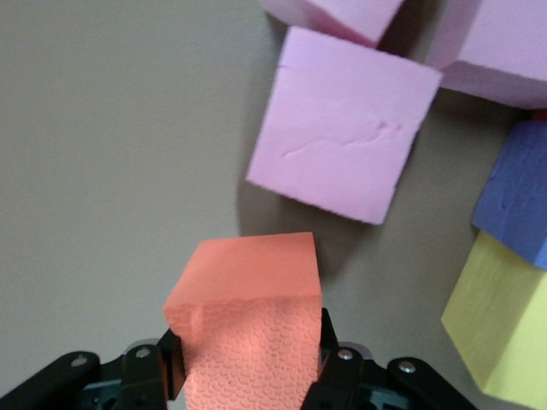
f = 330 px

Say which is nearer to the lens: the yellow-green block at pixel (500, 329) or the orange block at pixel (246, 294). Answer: orange block
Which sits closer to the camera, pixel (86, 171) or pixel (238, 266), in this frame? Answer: pixel (238, 266)
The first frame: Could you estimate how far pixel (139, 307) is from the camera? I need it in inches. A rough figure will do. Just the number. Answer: 9
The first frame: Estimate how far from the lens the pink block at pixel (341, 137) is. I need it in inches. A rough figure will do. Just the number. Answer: 5
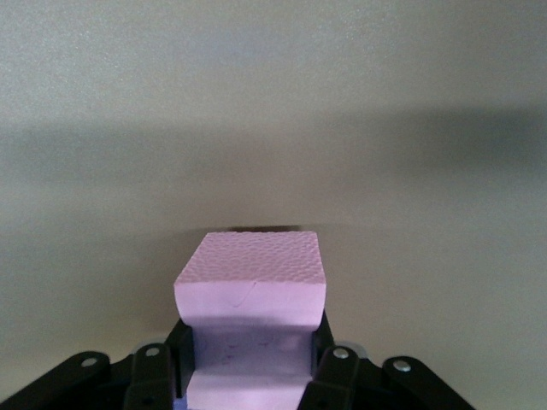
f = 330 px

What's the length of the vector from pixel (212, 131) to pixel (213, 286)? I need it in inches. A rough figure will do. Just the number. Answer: 3
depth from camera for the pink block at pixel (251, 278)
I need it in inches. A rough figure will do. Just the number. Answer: 5
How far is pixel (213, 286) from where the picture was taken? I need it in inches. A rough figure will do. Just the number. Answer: 5
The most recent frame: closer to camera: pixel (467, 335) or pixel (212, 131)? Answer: pixel (212, 131)
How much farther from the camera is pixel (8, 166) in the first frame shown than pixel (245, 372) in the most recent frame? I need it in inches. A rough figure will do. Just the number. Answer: 3
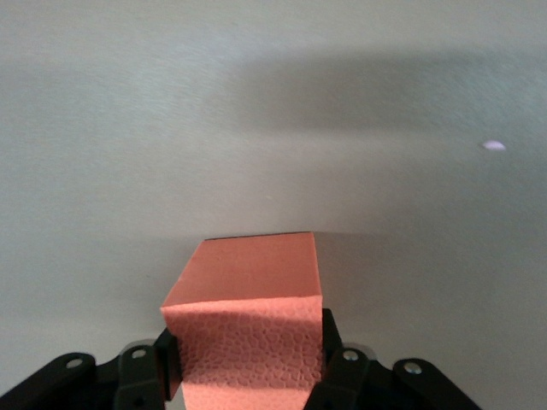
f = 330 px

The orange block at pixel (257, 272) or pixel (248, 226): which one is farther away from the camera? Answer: pixel (248, 226)
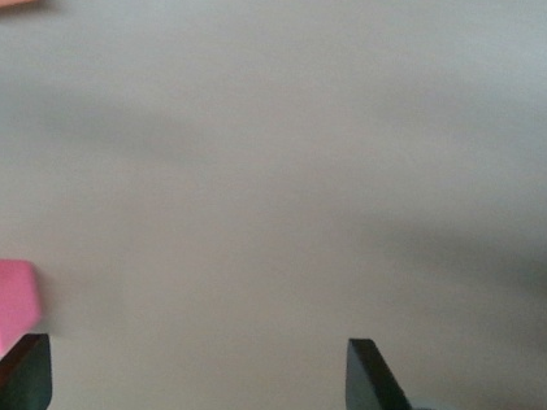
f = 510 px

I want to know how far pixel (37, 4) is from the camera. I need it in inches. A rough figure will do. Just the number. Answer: 15
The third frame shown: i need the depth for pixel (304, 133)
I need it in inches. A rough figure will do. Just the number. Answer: 6
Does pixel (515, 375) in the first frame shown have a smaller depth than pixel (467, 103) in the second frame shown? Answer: Yes.
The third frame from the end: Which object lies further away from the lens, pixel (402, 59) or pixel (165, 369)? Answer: pixel (402, 59)
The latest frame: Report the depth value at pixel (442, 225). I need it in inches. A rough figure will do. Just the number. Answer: 16
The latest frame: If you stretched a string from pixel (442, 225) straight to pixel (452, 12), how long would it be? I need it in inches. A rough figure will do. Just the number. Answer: 6
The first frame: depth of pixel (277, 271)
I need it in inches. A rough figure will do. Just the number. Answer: 5
